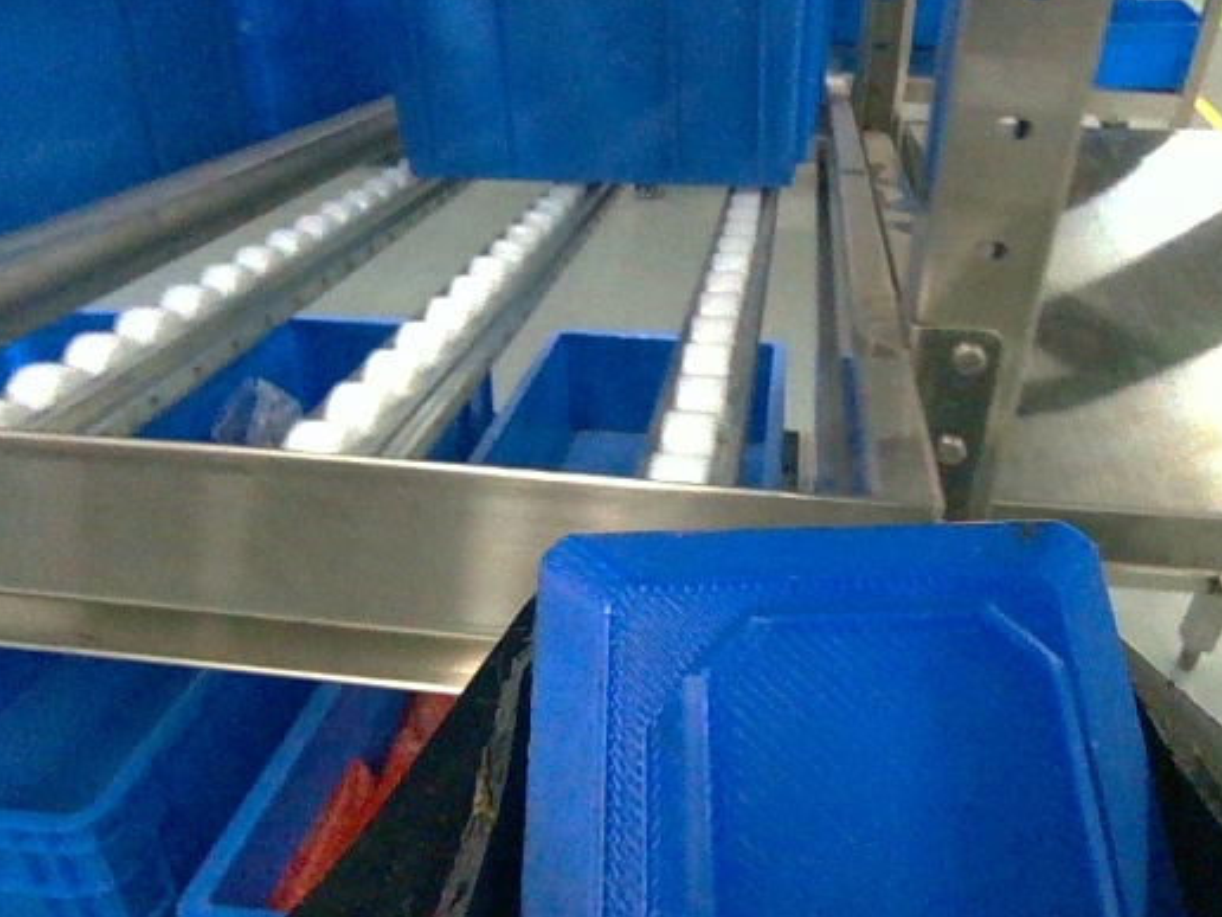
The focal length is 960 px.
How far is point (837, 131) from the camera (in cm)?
84.8
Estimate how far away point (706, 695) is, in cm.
6.6
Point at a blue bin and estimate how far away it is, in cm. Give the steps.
Location: (815, 740)
Edge pixels: (531, 739), (1140, 739)
Apparent size = 1140 - 531 = 609 px
Physical size ≈ 4.4 cm
Distance from the camera = focal length * physical size / apparent size = 960 * 4.4 / 609 = 6.9 cm
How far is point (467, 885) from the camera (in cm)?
6.2
